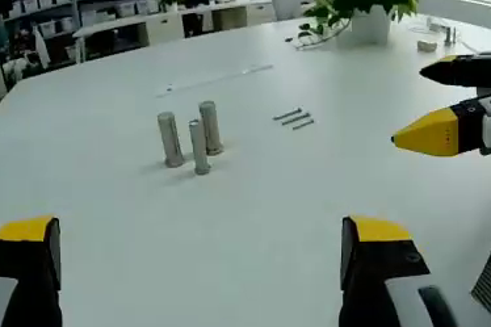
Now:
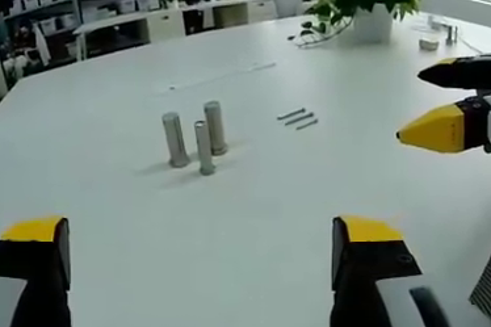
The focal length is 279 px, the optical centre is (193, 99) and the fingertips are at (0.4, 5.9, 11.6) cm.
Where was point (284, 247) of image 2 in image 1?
[279, 248]
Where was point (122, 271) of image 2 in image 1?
[115, 269]
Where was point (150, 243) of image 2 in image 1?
[142, 241]
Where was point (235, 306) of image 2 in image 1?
[228, 306]
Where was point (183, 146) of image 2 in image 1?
[178, 146]
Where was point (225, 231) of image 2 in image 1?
[217, 231]
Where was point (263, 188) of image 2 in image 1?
[256, 188]
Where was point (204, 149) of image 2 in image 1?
[199, 148]
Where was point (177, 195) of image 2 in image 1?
[173, 194]
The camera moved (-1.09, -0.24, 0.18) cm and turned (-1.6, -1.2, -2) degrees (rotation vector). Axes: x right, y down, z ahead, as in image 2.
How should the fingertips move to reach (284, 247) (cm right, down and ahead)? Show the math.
Match in image 1: (279, 248)
Lens distortion: too large to triangulate
Depth by eye ≈ 20.0 cm
Right of the camera ≈ 7.5 cm
Down from the camera ≈ 12.3 cm
From the fingertips = (right, down, depth) - fingertips = (7.5, 12.3, 20.0) - (0.4, 5.9, 11.6) = (7.1, 6.4, 8.4) cm
Between the fingers? no
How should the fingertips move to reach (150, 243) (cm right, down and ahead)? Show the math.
Match in image 1: (142, 241)
Lens distortion: too large to triangulate
Depth by eye ≈ 22.5 cm
Right of the camera ≈ -3.9 cm
Down from the camera ≈ 13.0 cm
From the fingertips = (right, down, depth) - fingertips = (-3.9, 13.0, 22.5) - (0.4, 5.9, 11.6) = (-4.3, 7.1, 10.9) cm
Between the fingers? no
